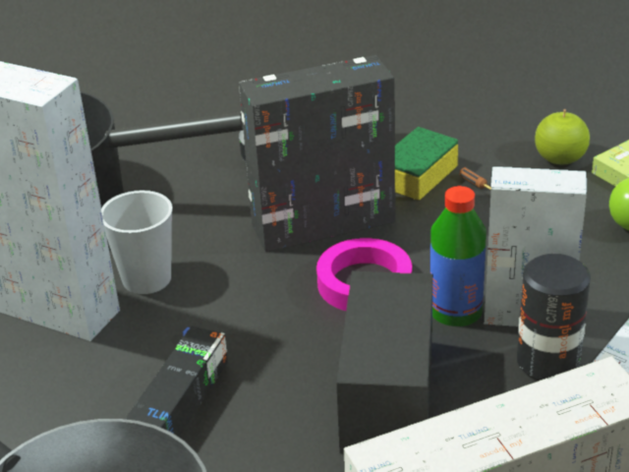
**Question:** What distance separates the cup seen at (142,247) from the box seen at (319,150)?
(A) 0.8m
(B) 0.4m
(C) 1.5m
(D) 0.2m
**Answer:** D

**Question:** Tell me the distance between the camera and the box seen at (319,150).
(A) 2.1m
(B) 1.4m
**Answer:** B

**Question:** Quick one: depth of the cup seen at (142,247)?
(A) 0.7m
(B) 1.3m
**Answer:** B

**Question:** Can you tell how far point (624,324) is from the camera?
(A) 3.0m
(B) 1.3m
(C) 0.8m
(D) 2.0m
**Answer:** B

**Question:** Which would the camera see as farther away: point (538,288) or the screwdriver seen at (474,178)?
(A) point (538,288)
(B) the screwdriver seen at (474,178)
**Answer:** B

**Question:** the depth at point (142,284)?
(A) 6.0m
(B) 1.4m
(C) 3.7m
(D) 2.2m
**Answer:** B

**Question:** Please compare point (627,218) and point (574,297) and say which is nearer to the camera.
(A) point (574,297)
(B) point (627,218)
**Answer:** A

